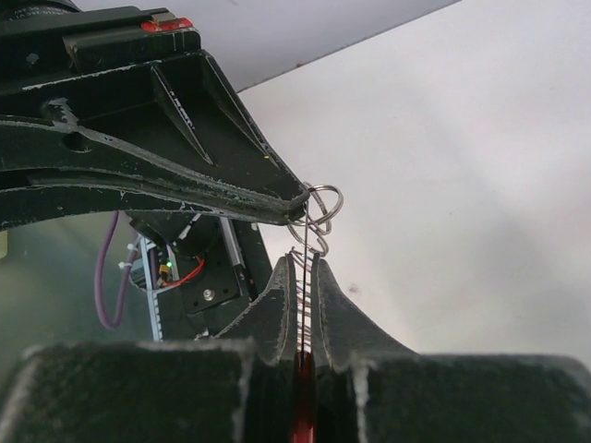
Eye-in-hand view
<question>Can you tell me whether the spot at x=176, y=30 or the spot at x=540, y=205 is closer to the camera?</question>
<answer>The spot at x=176, y=30.</answer>
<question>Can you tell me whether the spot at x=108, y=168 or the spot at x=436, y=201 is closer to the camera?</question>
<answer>The spot at x=108, y=168.</answer>
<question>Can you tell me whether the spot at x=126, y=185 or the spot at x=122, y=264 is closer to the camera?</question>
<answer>The spot at x=126, y=185.</answer>
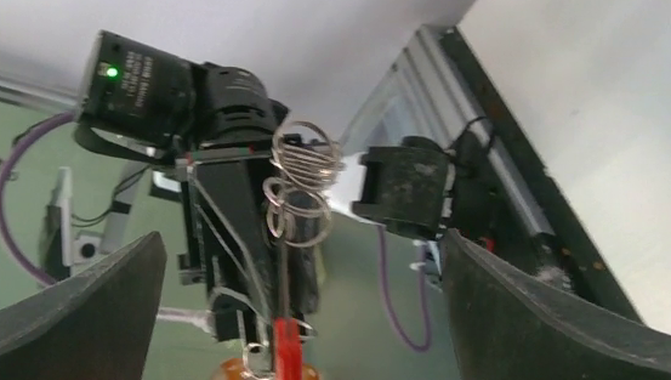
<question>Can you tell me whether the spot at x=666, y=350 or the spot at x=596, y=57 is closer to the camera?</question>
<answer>The spot at x=666, y=350.</answer>
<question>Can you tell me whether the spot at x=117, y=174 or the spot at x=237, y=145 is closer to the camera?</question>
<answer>The spot at x=237, y=145.</answer>
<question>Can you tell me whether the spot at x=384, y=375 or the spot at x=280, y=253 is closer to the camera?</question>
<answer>The spot at x=280, y=253.</answer>
